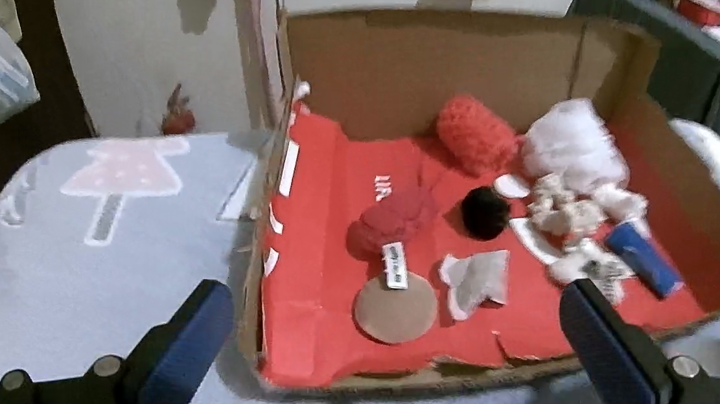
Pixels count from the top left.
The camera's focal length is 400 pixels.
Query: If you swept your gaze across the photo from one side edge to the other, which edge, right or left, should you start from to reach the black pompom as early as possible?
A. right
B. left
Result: A. right
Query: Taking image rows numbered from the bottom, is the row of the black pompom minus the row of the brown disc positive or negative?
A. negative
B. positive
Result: B. positive
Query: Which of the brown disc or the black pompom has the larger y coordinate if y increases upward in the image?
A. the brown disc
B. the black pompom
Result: B. the black pompom
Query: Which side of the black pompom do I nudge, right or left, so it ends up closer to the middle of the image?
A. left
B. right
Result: B. right
